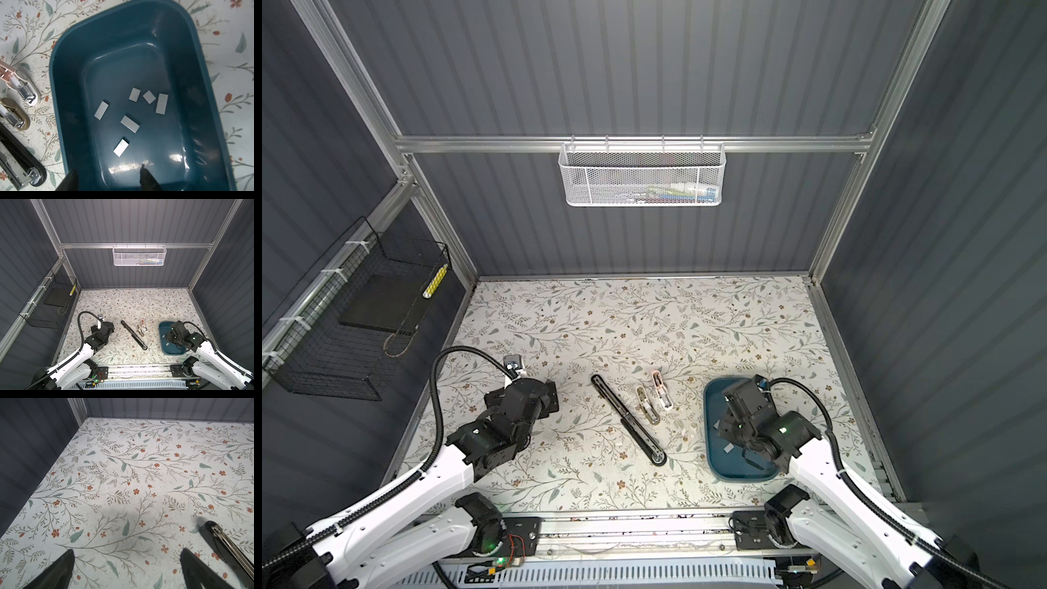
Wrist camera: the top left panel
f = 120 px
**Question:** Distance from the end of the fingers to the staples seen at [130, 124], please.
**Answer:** About 9.9 centimetres.

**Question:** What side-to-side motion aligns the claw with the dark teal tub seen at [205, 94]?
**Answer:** 9.1 centimetres right or so.

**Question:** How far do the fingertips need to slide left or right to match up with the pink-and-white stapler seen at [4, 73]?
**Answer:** About 18.0 centimetres left.

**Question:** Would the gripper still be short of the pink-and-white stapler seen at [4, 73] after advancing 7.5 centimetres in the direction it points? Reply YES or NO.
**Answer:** YES

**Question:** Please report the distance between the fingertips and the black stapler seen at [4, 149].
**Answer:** roughly 22.7 centimetres

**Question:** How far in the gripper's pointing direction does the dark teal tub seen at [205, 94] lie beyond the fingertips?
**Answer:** Looks like 4.3 centimetres.

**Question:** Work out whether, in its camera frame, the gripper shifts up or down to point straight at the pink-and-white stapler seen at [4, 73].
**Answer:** Nudge it up.

